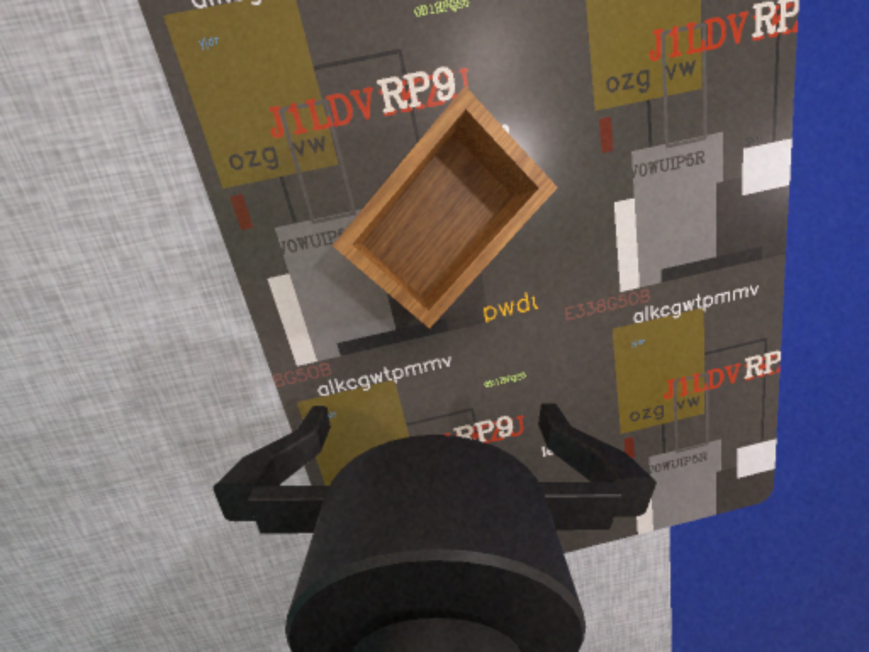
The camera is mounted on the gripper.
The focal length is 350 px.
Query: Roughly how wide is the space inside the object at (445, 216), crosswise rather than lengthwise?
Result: 51 mm
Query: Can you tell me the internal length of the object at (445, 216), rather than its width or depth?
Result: 82 mm
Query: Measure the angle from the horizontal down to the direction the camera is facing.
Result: 75°
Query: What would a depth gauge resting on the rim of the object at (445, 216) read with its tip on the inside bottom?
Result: 42 mm
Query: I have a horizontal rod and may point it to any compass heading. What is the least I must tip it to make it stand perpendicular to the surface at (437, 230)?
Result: 90°
